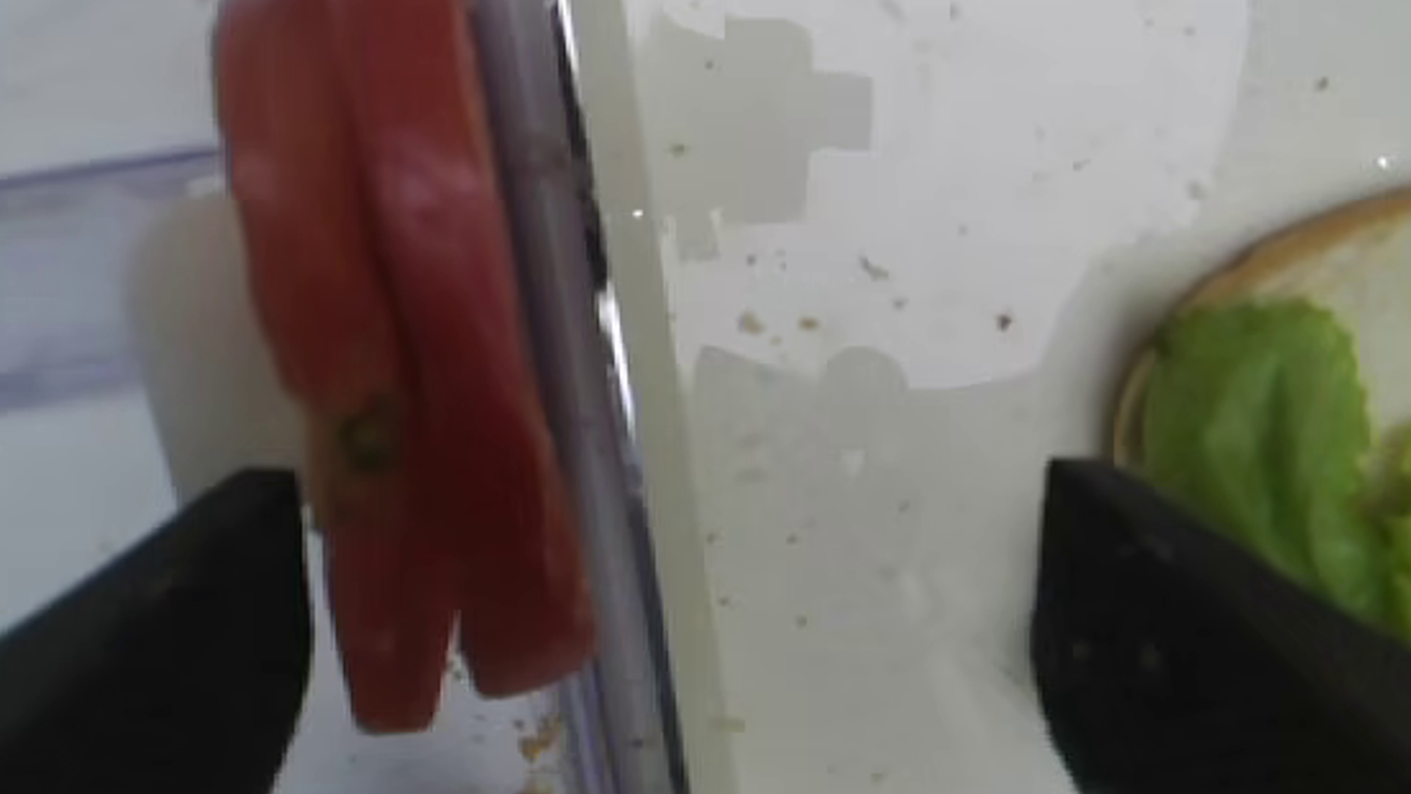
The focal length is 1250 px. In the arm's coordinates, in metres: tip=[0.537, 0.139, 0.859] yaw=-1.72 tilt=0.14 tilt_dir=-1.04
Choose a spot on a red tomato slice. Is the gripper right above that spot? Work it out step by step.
Red tomato slice: pixel (323, 308)
Going straight down, the gripper lands at: (613, 311)
Offset right in the image ≈ -0.034 m
Offset up in the image ≈ 0.020 m
Image right, in the arm's axes = (cos(yaw), sin(yaw)) = (cos(-1.72), sin(-1.72)) = (-0.149, -0.989)
Image up, in the arm's axes = (-sin(yaw), cos(yaw)) = (0.989, -0.149)
Move = offset right × image right + offset up × image up = -0.034 × (-0.149, -0.989) + 0.020 × (0.989, -0.149) = (0.025, 0.031) m
Goal = tip + move = (0.537, 0.139) + (0.025, 0.031) = (0.562, 0.170) m
Length of the move = √(0.025² + 0.031²) = 0.040 m
Lined up (within 0.02 m)? 0.040 ≥ 0.02, so no
